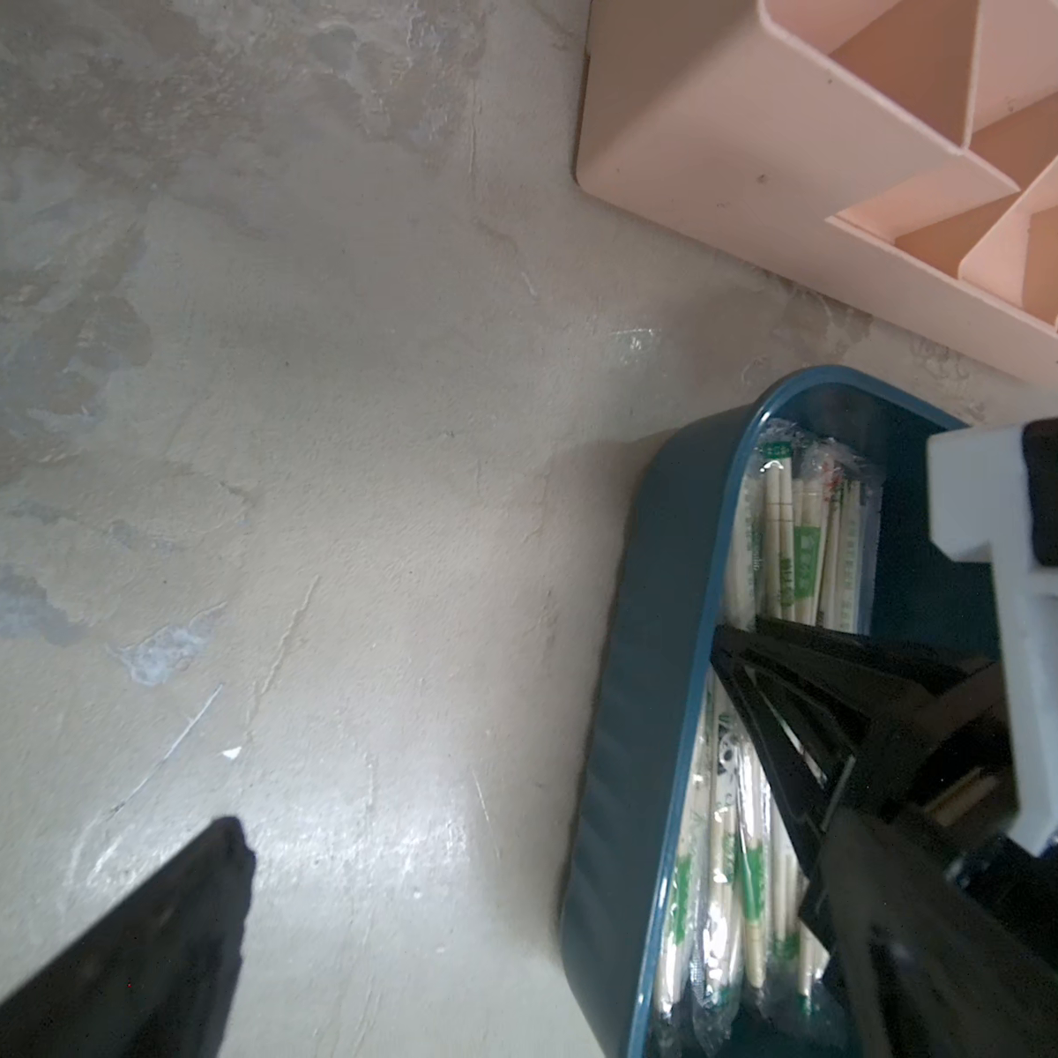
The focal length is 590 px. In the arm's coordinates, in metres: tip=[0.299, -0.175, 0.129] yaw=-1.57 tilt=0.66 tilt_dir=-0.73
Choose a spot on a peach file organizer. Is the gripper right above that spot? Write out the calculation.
Peach file organizer: pixel (931, 156)
Spot straight below the gripper: (392, 679)
Offset right in the image ≈ 0.130 m
Offset up in the image ≈ 0.147 m
Image right, in the arm's axes = (cos(yaw), sin(yaw)) = (cos(-1.57), sin(-1.57)) = (0.001, -1.000)
Image up, in the arm's axes = (-sin(yaw), cos(yaw)) = (1.000, 0.001)
Move = offset right × image right + offset up × image up = 0.130 × (0.001, -1.000) + 0.147 × (1.000, 0.001) = (0.147, -0.130) m
New position = tip + move = (0.299, -0.175) + (0.147, -0.130) = (0.446, -0.305) m
Length of the move = √(0.147² + (-0.130)²) = 0.196 m
Lined up (within 0.02 m)? 0.196 ≥ 0.02, so no
